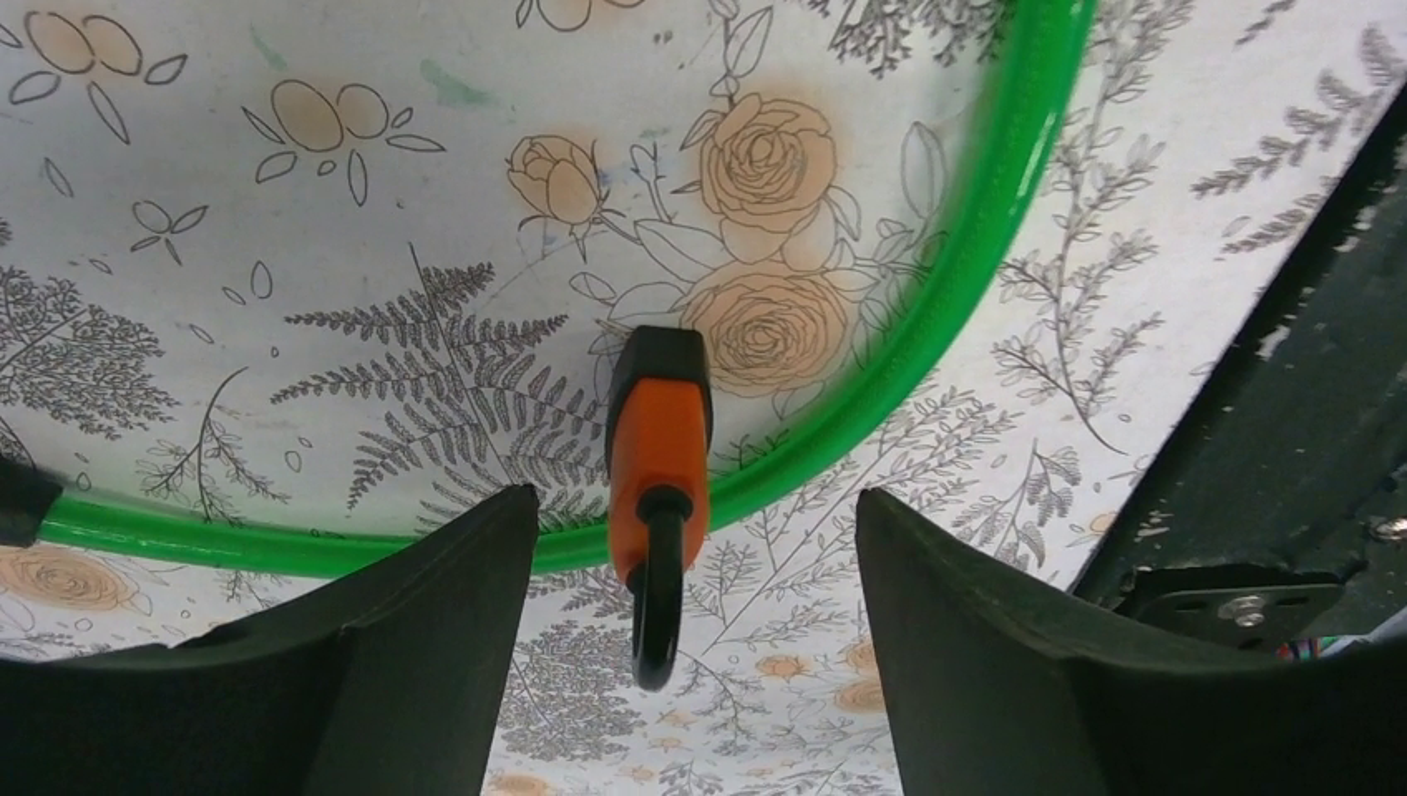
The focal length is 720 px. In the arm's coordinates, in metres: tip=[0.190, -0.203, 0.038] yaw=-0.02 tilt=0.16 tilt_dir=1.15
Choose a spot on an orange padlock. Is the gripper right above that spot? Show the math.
Orange padlock: pixel (659, 448)
Going straight down, the gripper lands at: (696, 495)
Error right in the picture ≈ -0.007 m
Error up in the picture ≈ 0.015 m
Picture right, in the arm's axes = (cos(yaw), sin(yaw)) = (cos(-0.02), sin(-0.02)) = (1.000, -0.020)
Picture up, in the arm's axes = (-sin(yaw), cos(yaw)) = (0.020, 1.000)
Move = error right × picture right + error up × picture up = -0.007 × (1.000, -0.020) + 0.015 × (0.020, 1.000) = (-0.007, 0.015) m
Target = tip + move = (0.190, -0.203) + (-0.007, 0.015) = (0.183, -0.188) m
Length of the move = √((-0.007)² + 0.015²) = 0.017 m
Lined up (within 0.02 m)? 0.017 < 0.02, so yes
